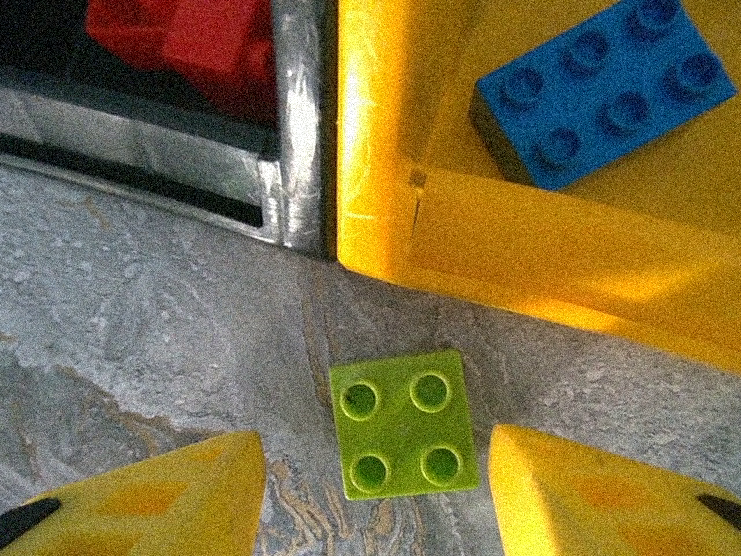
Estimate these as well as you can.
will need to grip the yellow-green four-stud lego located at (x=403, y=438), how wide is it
Edge to edge, the yellow-green four-stud lego located at (x=403, y=438) spans 1.2 in.
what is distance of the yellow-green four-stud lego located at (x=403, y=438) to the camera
The yellow-green four-stud lego located at (x=403, y=438) is at a depth of 4.1 in.
